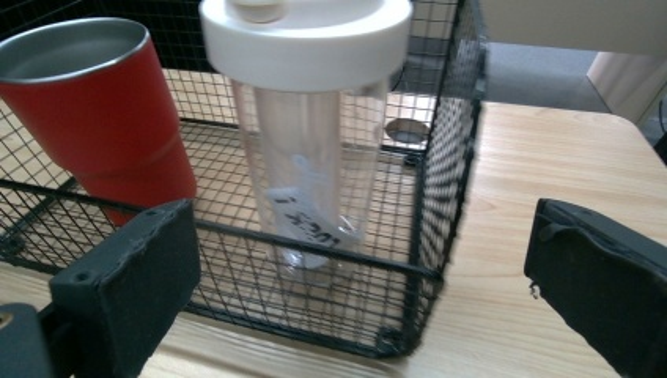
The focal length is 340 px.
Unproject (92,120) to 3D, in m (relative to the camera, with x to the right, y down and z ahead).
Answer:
(-0.130, -0.037, 0.183)

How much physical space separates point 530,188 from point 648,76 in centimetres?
167.6

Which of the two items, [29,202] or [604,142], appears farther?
[604,142]

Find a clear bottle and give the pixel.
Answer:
(310, 158)

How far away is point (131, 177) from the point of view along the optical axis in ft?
0.72

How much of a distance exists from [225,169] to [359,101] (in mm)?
228

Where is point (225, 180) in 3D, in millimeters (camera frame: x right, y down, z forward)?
(-100, -8, 318)

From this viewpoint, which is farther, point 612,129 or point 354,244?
point 612,129

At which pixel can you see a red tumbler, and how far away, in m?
[98, 111], 0.182 m

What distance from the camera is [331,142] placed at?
14.2 centimetres

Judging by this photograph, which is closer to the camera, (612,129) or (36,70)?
(36,70)

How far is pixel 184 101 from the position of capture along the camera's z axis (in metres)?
0.43

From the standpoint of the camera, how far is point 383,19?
0.12m

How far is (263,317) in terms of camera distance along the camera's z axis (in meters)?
0.22

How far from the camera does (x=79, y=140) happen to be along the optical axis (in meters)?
0.19

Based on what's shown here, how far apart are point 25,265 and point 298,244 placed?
0.790ft

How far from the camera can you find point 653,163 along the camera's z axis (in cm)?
33.9

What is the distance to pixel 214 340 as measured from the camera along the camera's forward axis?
8.41 inches

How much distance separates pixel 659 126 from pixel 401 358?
190.1 cm
